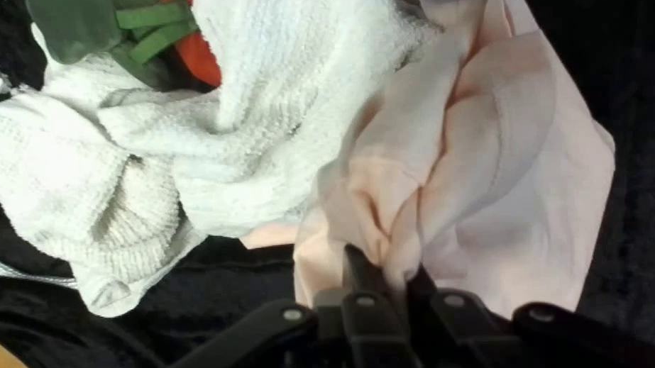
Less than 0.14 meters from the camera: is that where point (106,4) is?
No

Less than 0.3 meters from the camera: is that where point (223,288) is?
No

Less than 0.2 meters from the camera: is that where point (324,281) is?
Yes

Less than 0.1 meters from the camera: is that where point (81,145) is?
No

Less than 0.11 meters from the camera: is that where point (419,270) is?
No

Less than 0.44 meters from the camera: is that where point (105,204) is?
Yes

